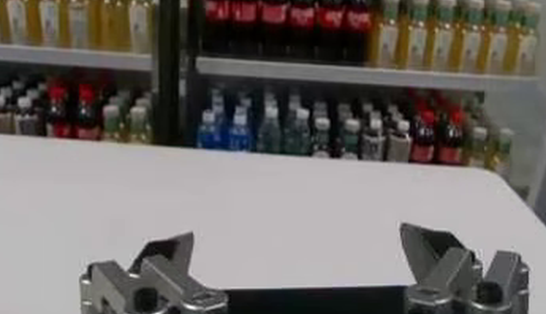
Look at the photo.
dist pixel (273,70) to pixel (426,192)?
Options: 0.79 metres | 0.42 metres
0.79 metres
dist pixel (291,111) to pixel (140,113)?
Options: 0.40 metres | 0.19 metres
0.40 metres
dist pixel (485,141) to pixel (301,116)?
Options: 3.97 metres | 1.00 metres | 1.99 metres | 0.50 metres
0.50 metres
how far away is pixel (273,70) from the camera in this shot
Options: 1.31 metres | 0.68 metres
1.31 metres
